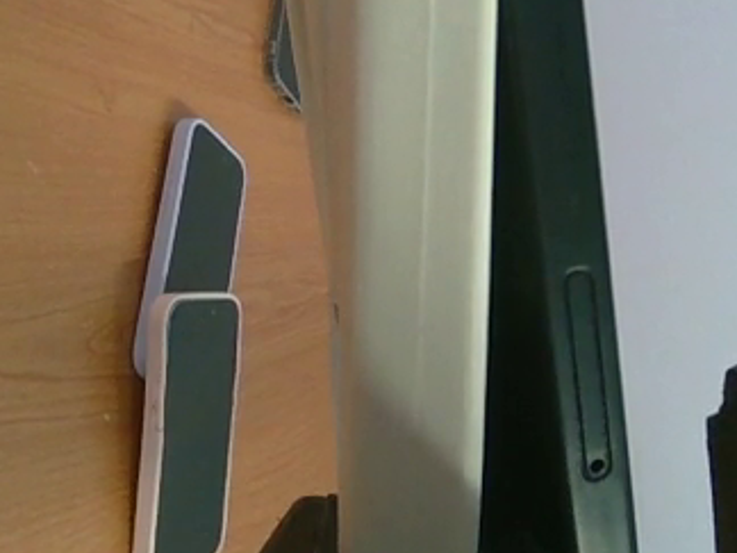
1. The cream phone case near (392, 133) is how far from the camera? A rough figure will do.
3 inches.
2. From this vantage point, how far off is pixel (578, 256)? A rough figure will do.
3 inches.
3. If I drew a straight line from pixel (419, 190) to pixel (692, 98), how long would it be? A rough figure will do.
27 inches.
4. So how far away from us is pixel (531, 235) in this picture? A rough figure will do.
3 inches.
5. Which one is closer up, pixel (444, 422) or pixel (692, 98)?
Pixel (444, 422).
6. What is the true 3D distance from pixel (346, 406) to the cream phone case near (392, 133)? A rough figure will do.
1 inch.
7. So how far away from us is pixel (346, 406) in this picture? A rough figure will do.
3 inches.
